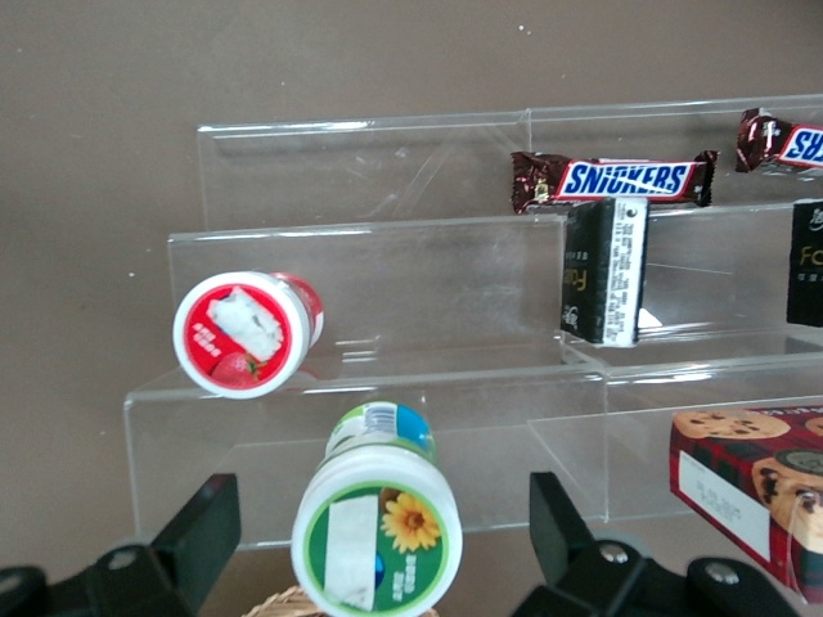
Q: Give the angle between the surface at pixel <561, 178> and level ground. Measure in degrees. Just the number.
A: 23
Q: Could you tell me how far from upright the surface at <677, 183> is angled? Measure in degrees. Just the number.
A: 83
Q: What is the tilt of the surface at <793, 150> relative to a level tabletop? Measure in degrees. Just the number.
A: 12
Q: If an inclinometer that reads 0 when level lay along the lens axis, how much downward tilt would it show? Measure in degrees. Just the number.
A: 85
